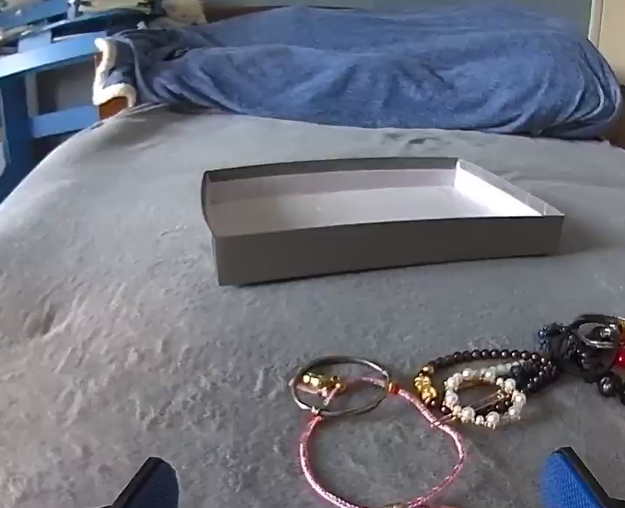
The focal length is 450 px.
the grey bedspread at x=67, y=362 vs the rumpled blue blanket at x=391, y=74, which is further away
The rumpled blue blanket
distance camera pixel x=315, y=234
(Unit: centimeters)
30.1 cm
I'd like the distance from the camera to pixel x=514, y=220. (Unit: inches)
13.2 in
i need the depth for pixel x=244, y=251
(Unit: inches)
11.6 in
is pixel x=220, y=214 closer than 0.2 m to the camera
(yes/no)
No
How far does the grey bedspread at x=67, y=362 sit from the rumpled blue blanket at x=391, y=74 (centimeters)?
103.8 cm
